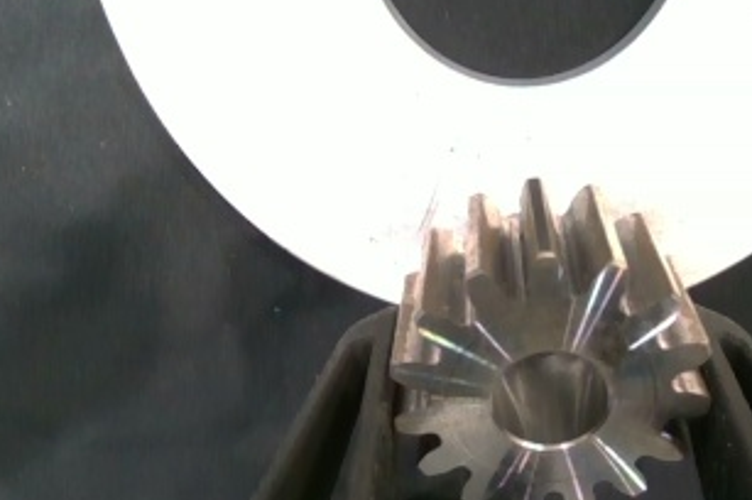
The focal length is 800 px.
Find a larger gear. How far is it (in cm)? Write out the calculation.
Pixel: (547, 337)
Opposite edges: (396, 342), (707, 356)
Apparent size = √((707 − 396)² + (356 − 342)²) = 311 px
Actual size ≈ 3.9 cm
Distance from the camera = focal length × actual size / apparent size = 800 × 3.9 / 311 = 10.0 cm
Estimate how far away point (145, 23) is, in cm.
13.1
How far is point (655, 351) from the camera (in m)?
0.098
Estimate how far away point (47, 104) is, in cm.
14.2
